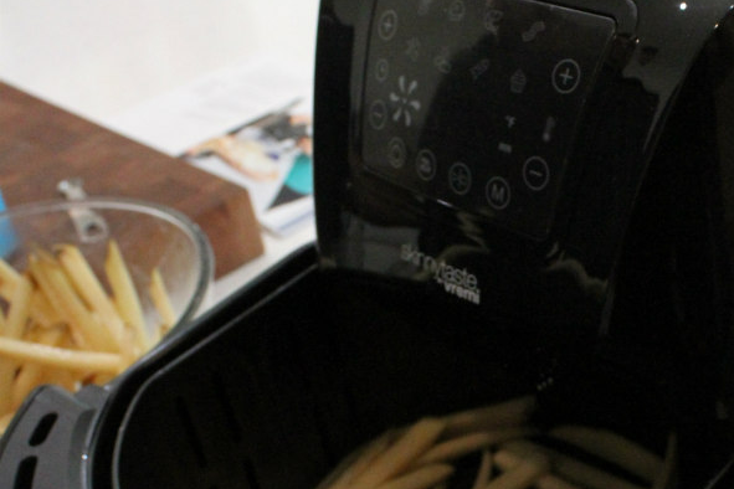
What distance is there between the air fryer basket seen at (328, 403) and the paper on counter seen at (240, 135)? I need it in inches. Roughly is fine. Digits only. 16
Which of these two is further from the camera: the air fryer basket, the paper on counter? paper on counter
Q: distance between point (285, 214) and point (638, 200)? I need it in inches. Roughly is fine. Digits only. 17
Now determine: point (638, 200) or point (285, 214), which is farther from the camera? point (285, 214)
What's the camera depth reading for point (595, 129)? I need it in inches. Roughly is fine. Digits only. 22
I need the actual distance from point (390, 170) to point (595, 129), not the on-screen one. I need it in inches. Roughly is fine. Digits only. 4
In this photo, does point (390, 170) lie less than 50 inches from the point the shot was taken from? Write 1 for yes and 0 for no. 1
